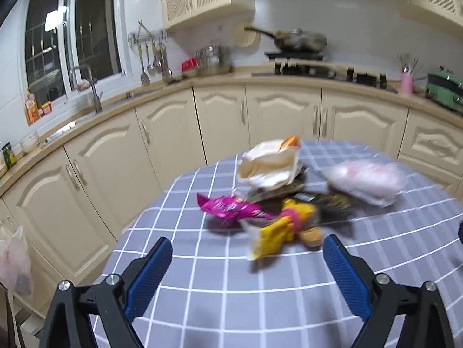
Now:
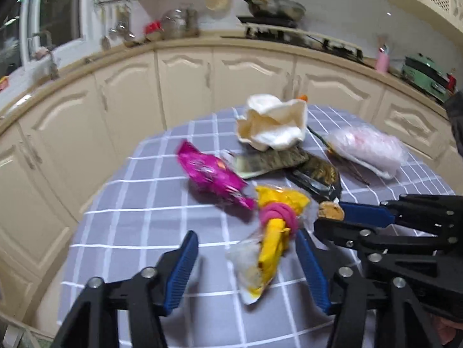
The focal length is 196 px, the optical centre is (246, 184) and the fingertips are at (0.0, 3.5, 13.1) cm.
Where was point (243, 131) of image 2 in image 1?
[245, 175]
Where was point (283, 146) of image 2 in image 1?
[270, 187]
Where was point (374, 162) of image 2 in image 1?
[368, 191]
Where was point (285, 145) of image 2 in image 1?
[271, 187]
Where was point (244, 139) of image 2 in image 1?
[246, 181]
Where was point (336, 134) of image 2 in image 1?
[333, 168]
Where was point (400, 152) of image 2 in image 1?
[395, 180]
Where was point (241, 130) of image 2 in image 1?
[243, 173]
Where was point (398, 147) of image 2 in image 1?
[393, 175]
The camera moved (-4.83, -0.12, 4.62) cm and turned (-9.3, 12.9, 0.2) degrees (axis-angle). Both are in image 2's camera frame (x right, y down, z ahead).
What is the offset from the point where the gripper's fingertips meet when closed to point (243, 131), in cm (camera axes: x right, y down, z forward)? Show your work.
In image 1: (245, 175)
Lens distortion: small
Without the rotation = (245, 175) rotated by (9.3, -12.9, -0.2) degrees = (199, 142)
Shift in x = 199 - 243 = -44 px
Pixels from centre = 199 - 246 = -47 px
Depth = (focal length · move right - pixels from centre · move ahead) / shift = (196 · (-4.83) - (-47) · 4.62) / (-44) = (-946.68 - (-217.14)) / (-44) = -729.54 / (-44) = 16.6 cm
Right of the camera = (x - centre x) · depth / focal length = (243 - 246) · 16.6 / 196 = -0.3 cm
Down from the camera = (y - centre y) · depth / focal length = (131 - 184) · 16.6 / 196 = -4.5 cm
From the fingertips = (right, down, depth) - fingertips = (-0.3, -4.5, 16.6) - (0.0, 3.5, 13.1) = (-0.3, -8.0, 3.5) cm
Between the fingers? no
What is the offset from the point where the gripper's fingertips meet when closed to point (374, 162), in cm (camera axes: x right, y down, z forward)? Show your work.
In image 1: (368, 191)
Lens distortion: too large to triangulate
Estimated depth ≈ 18.9 cm
Right of the camera ≈ 14.7 cm
Down from the camera ≈ -2.5 cm
From the fingertips = (right, down, depth) - fingertips = (14.7, -2.5, 18.9) - (0.0, 3.5, 13.1) = (14.7, -6.0, 5.8) cm
Between the fingers? no
